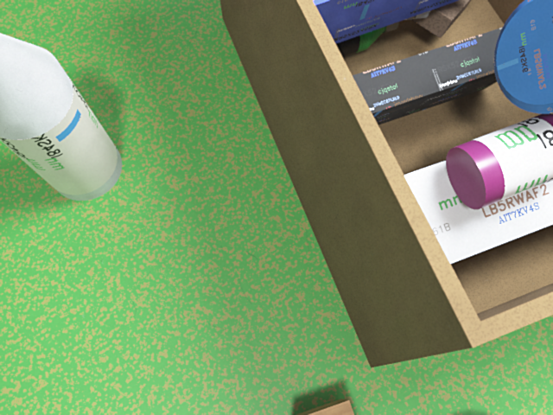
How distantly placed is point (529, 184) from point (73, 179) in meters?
0.365

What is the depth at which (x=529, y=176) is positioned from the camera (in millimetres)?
324

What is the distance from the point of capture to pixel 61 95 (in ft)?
1.095

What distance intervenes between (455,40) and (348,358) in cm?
36.1

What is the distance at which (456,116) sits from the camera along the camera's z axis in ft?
1.567

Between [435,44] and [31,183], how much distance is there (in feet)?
1.463

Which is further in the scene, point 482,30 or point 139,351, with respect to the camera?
point 482,30

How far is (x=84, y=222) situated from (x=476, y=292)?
366mm

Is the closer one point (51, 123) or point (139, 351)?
point (51, 123)

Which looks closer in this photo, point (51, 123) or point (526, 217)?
point (51, 123)

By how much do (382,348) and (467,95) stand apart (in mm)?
295

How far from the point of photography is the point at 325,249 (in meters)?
0.409

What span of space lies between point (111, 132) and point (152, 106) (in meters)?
0.049

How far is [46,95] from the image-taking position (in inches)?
12.67

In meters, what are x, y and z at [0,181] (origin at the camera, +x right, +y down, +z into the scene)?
(-0.271, -0.026, 0.456)

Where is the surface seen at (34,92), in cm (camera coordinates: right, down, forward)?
(-16.4, -7.8, 31.6)

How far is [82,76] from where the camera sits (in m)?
0.500

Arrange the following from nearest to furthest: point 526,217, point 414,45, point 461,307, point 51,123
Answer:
point 461,307, point 51,123, point 526,217, point 414,45

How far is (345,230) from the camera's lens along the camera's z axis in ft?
1.050

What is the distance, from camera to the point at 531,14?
0.303 m

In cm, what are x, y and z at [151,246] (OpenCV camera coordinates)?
(-11.6, 3.7, 43.2)

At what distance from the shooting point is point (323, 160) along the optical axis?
12.30 inches

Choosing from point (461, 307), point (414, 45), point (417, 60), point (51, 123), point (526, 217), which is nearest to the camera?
point (461, 307)
